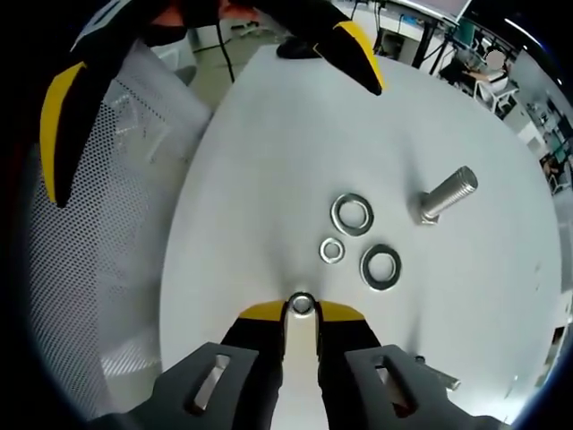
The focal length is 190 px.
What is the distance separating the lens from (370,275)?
0.129m

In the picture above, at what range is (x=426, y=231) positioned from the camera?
13.9 centimetres

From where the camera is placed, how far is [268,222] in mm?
145

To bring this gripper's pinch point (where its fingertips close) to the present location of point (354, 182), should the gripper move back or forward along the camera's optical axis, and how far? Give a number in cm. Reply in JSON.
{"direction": "forward", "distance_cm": 3.0}

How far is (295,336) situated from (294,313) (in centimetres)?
1.9

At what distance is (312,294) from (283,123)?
0.164 meters

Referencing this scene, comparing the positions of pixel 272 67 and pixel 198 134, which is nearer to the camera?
pixel 198 134

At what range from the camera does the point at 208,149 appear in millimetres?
172

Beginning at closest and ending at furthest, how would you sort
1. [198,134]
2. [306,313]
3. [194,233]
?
[306,313], [194,233], [198,134]

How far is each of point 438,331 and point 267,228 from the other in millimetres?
177

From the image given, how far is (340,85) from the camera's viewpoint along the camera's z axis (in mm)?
207

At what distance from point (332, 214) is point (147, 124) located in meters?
0.195

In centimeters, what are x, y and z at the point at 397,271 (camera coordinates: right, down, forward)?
(8.0, 4.1, 12.8)

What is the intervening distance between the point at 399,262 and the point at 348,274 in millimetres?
44

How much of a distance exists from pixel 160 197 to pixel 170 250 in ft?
0.178

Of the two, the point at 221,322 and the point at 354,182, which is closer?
the point at 221,322

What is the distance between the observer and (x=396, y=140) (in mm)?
173

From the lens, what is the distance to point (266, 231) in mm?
142

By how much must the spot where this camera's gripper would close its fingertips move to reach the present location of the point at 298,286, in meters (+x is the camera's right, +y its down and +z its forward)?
(-0.001, -0.014, 0.003)

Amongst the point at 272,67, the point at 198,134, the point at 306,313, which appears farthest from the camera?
the point at 272,67

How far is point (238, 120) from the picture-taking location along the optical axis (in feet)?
0.604

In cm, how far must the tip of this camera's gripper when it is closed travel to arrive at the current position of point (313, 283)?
1.9

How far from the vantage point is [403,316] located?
0.117 m

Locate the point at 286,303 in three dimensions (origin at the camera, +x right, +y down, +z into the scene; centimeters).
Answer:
(-0.5, 4.9, 10.2)

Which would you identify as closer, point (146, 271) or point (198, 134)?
point (146, 271)

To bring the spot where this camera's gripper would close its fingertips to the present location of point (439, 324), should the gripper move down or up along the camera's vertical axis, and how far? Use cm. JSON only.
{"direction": "down", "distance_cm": 3.2}

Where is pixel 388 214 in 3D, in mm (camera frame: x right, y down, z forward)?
(78, -4, 145)
